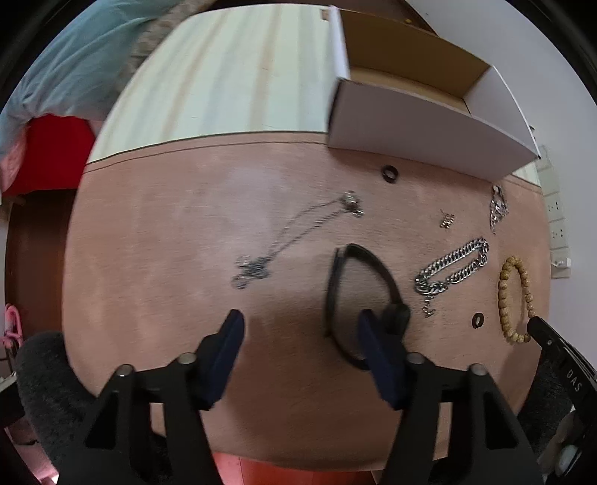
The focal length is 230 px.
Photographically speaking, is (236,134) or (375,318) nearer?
(375,318)

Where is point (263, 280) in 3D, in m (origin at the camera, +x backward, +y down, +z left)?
(-0.147, 0.018, 0.024)

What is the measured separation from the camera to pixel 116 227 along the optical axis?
147mm

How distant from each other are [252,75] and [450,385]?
26.5cm

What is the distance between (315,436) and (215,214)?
18.3cm

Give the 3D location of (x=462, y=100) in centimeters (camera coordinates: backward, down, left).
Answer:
(-17.3, -18.2, -19.3)

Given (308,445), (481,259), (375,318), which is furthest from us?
(481,259)

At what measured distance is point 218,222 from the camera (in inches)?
5.92

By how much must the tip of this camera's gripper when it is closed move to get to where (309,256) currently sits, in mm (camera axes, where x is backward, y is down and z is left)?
(-19, -33, -7)

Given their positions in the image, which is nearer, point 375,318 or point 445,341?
point 375,318

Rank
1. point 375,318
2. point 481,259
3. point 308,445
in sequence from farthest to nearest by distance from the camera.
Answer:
point 481,259
point 308,445
point 375,318

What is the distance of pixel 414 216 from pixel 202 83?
23.3 cm

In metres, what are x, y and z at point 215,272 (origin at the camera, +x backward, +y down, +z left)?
(-0.146, 0.013, 0.056)

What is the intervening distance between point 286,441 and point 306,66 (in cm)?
33.4

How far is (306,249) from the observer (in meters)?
0.150

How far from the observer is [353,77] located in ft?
0.556

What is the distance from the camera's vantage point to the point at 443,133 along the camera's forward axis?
0.120 meters

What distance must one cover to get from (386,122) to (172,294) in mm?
187

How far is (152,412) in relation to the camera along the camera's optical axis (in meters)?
0.128

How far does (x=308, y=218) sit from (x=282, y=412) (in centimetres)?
14.0

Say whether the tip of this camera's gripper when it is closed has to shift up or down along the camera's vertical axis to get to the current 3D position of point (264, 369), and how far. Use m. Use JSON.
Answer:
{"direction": "down", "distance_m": 0.043}

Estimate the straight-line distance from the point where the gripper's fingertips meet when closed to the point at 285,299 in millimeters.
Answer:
19

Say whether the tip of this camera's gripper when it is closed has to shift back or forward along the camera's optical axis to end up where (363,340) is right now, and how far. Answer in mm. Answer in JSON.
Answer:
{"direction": "back", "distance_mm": 25}

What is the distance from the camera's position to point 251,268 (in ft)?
0.484

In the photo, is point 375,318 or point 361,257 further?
point 361,257

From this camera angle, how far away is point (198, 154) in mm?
156

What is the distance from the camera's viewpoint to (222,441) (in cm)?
13.0
